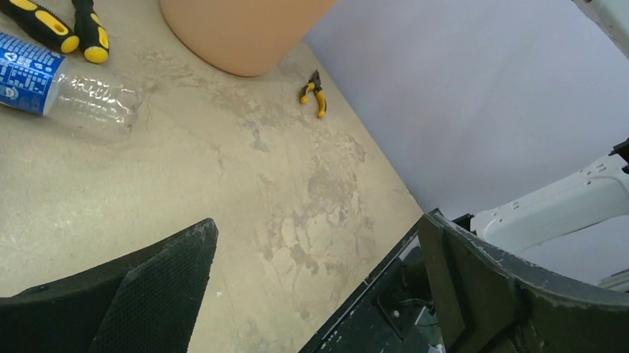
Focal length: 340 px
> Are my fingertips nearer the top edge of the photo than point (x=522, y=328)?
Yes.
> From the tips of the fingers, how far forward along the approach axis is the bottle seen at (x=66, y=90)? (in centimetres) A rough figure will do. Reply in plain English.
Looking down the gripper's axis, the fingertips are behind the bottle seen at (x=66, y=90) by 15 cm.
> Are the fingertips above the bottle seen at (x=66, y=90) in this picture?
No.
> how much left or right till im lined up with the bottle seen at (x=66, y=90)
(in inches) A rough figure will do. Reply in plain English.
Centering the tool tip on the bottle seen at (x=66, y=90) calls for a sideways translation of 9 in to the left.
